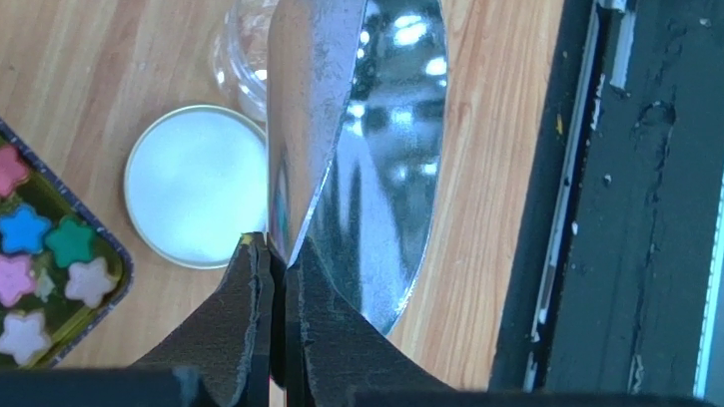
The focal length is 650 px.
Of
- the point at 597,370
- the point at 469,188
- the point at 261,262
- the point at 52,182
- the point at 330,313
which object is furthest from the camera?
the point at 597,370

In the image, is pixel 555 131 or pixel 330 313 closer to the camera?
pixel 330 313

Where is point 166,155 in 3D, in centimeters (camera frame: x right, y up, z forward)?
(-10.3, 2.5, 33.1)

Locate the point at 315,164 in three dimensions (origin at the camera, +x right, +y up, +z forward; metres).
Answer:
(-0.010, 0.008, 0.127)

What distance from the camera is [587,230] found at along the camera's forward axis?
44.7 cm

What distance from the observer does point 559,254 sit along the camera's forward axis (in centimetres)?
44.3

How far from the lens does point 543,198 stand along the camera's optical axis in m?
0.45

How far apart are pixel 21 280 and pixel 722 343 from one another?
45.5 centimetres

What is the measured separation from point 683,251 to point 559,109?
5.12 inches

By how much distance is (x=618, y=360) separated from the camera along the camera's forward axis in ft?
1.47

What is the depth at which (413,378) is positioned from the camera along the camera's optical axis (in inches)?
2.96

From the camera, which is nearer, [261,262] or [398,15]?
[261,262]

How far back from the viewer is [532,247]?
442mm

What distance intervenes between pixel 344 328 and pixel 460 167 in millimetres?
327

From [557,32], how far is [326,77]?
358 millimetres

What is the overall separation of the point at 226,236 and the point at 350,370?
274mm

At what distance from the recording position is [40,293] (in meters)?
0.29

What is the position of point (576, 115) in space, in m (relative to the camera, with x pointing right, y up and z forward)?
(0.146, 0.061, 0.464)

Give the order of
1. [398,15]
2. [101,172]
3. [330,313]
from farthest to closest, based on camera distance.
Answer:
1. [101,172]
2. [398,15]
3. [330,313]

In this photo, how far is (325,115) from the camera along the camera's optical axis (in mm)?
130

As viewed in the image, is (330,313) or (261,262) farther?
(261,262)

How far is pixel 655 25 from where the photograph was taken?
1.586ft

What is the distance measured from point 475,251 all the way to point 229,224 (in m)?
0.16
